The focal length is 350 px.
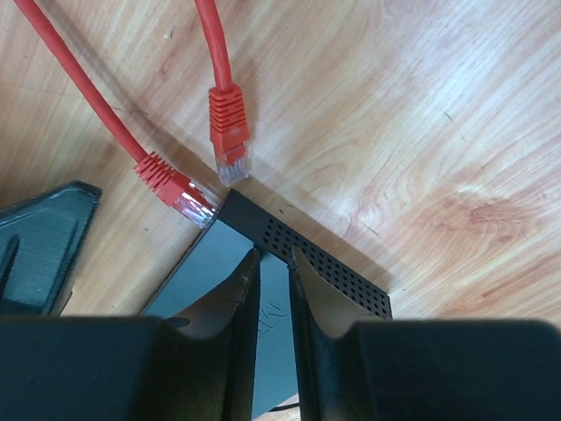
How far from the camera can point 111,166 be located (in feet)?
0.545

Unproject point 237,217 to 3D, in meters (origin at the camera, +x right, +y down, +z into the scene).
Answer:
(-0.018, 0.003, 0.149)

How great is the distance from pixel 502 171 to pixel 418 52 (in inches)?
2.37

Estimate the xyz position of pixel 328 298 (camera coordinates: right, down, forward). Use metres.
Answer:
(0.013, 0.023, 0.092)

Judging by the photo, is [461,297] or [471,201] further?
[461,297]

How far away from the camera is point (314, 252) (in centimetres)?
16.7

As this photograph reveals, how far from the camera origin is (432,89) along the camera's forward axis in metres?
0.128

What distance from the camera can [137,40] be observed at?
0.134 m

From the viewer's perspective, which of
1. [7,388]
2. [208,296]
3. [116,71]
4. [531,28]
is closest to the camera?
[7,388]

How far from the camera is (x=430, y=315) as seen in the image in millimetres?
188

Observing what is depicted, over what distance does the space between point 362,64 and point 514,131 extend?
63mm

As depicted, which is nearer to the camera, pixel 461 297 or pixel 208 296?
pixel 208 296

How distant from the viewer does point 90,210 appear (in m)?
0.148

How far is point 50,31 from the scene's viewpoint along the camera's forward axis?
0.129 meters

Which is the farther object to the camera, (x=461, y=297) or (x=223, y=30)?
(x=461, y=297)

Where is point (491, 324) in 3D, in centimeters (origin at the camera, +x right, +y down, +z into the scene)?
(2.0, 1.1, 3.3)

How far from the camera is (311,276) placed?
110 mm

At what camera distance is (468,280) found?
17.2 cm

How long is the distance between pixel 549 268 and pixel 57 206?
0.220 m

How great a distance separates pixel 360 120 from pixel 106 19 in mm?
105

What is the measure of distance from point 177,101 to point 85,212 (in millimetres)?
61

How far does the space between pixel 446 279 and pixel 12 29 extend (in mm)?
221

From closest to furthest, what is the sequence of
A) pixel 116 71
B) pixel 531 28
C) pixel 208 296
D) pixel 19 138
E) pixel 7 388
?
pixel 7 388
pixel 208 296
pixel 531 28
pixel 116 71
pixel 19 138
